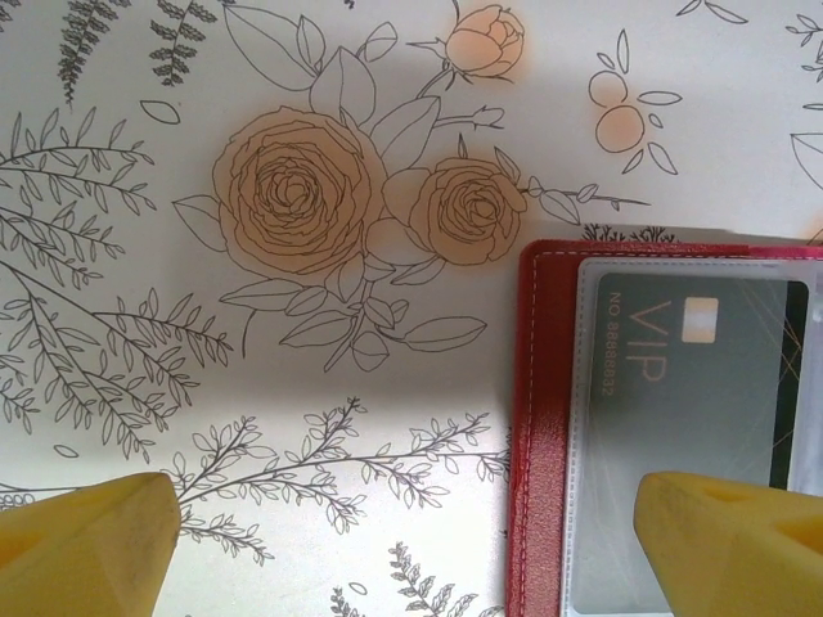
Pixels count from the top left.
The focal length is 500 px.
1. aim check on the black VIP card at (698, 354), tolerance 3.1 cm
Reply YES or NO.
NO
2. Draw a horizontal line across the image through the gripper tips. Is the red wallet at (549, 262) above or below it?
above
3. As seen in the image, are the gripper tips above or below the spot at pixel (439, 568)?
above
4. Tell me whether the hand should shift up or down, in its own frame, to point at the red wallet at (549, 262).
up
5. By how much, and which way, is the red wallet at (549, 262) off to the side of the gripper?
right: 3.0 cm
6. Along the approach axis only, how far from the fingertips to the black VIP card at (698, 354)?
about 3.5 cm
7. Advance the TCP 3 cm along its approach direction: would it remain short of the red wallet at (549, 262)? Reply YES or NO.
YES
